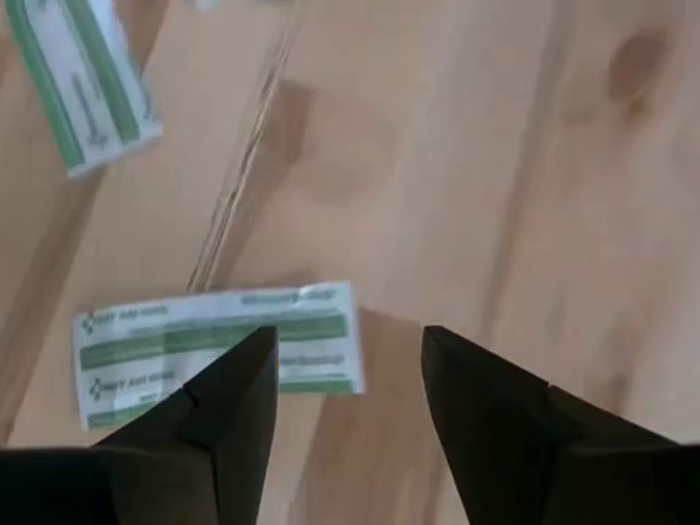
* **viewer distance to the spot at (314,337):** 5.5 in.
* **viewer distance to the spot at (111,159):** 5.6 in.
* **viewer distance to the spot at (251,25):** 6.0 in.
